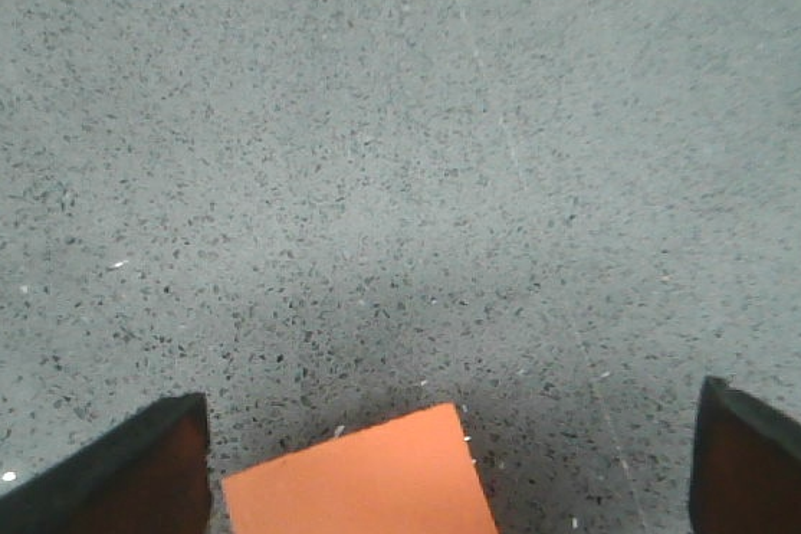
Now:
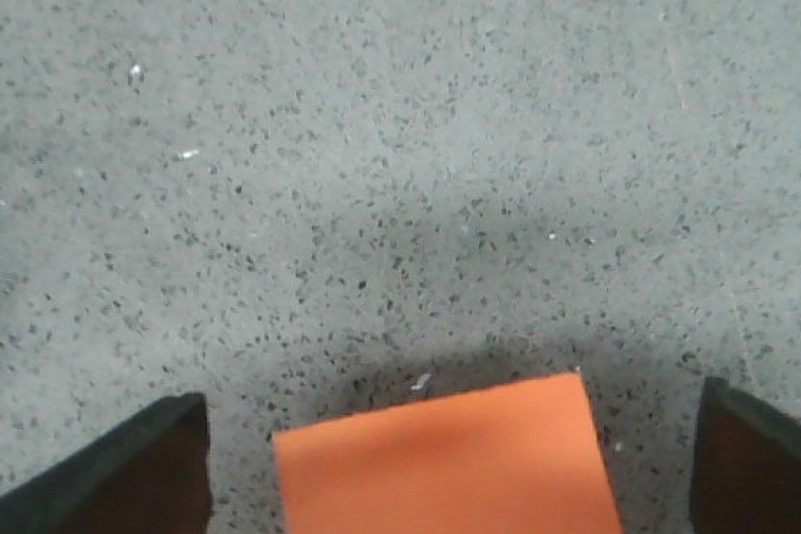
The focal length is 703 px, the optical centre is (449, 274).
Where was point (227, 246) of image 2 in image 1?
[160, 339]
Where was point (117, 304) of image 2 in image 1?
[67, 398]
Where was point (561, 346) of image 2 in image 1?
[449, 390]
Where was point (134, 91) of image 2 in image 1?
[67, 215]
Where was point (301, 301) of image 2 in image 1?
[228, 378]
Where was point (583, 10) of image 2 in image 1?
[440, 119]
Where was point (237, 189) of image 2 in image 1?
[165, 289]
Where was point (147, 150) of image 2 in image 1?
[82, 264]
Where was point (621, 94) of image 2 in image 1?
[477, 183]
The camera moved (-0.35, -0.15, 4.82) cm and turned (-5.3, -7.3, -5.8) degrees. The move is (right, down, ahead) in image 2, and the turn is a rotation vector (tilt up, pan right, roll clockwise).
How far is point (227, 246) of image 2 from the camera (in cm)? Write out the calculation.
Same point in image 1: (160, 339)
Lens distortion: small
Without the rotation = (160, 339) rotated by (5.3, 7.3, 5.8) degrees = (259, 249)
Shift in x = 259 - 227 = 32 px
Pixels from centre = 259 - 449 = -190 px
Depth = (focal length * move right - pixels from centre * move ahead) / shift = (703 * (-0.35) - (-190) * 4.82) / 32 = (-246.05 - (-915.8)) / 32 = 669.75 / 32 = 20.9 cm
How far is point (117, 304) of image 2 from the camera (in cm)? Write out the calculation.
Same point in image 1: (67, 398)
Lens distortion: small
Without the rotation = (67, 398) rotated by (5.3, 7.3, 5.8) degrees = (172, 295)
Shift in x = 172 - 117 = 55 px
Pixels from centre = 172 - 449 = -277 px
Depth = (focal length * move right - pixels from centre * move ahead) / shift = (703 * (-0.35) - (-277) * 4.82) / 55 = (-246.05 - (-1335.14)) / 55 = 1089.09 / 55 = 19.8 cm
